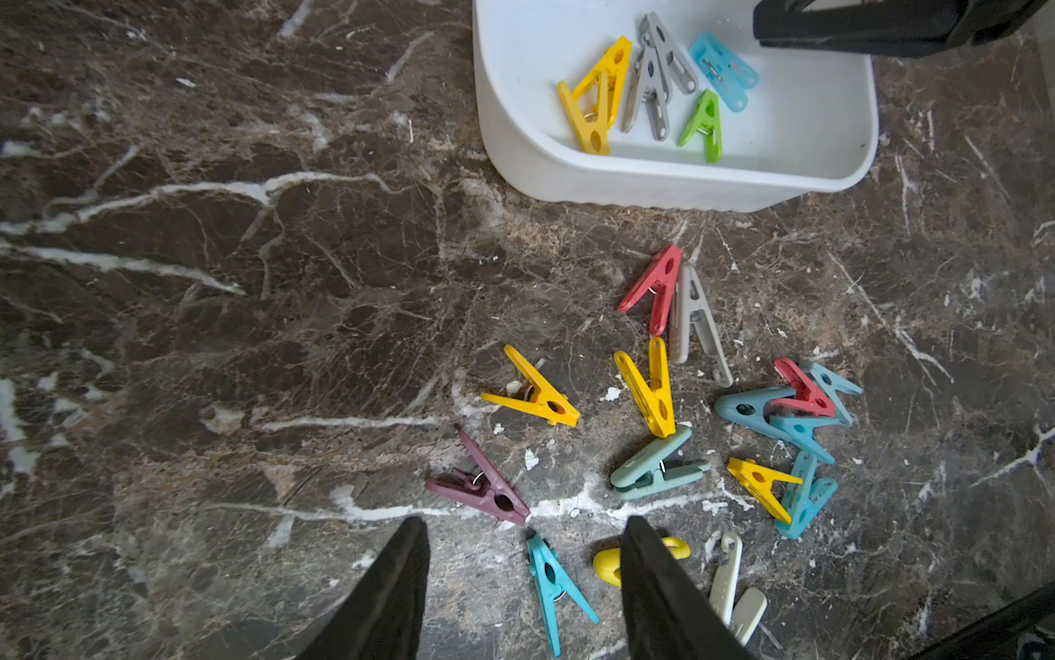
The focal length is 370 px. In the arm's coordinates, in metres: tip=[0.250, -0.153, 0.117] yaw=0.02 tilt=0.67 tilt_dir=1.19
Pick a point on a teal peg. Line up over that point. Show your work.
Teal peg: pixel (556, 582)
Spot straight below the gripper: (462, 459)
Error right in the image ~ 0.050 m
Error up in the image ~ -0.059 m
Image right, in the arm's axes = (cos(yaw), sin(yaw)) = (cos(0.02), sin(0.02)) = (1.000, 0.020)
Image up, in the arm's axes = (-sin(yaw), cos(yaw)) = (-0.020, 1.000)
Move = error right * image right + error up * image up = 0.050 * (1.000, 0.020) + (-0.059) * (-0.020, 1.000) = (0.051, -0.058) m
New position = tip + move = (0.250, -0.153) + (0.051, -0.058) = (0.301, -0.211) m
Length of the move = sqrt(0.051**2 + (-0.058)**2) = 0.077 m
Lined up to begin with (within 0.02 m)? 0.077 >= 0.02, so no
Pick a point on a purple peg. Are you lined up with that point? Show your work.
Purple peg: pixel (484, 487)
Spot straight below the gripper: (462, 459)
Error right in the image ~ 0.011 m
Error up in the image ~ -0.012 m
Image right, in the arm's axes = (cos(yaw), sin(yaw)) = (cos(0.02), sin(0.02)) = (1.000, 0.020)
Image up, in the arm's axes = (-sin(yaw), cos(yaw)) = (-0.020, 1.000)
Move = error right * image right + error up * image up = 0.011 * (1.000, 0.020) + (-0.012) * (-0.020, 1.000) = (0.011, -0.012) m
New position = tip + move = (0.250, -0.153) + (0.011, -0.012) = (0.261, -0.165) m
Length of the move = sqrt(0.011**2 + (-0.012)**2) = 0.016 m
Lined up (within 0.02 m)? 0.016 < 0.02, so yes
